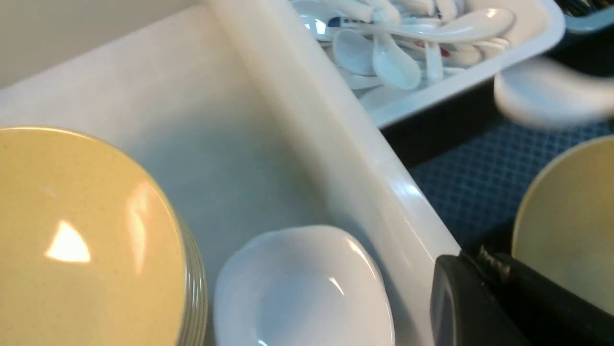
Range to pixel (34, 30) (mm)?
Looking through the camera, pixel (34, 30) is about 444 mm away.
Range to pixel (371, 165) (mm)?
Looking through the camera, pixel (371, 165) is about 267 mm away.
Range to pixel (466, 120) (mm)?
Looking through the camera, pixel (466, 120) is about 455 mm away.
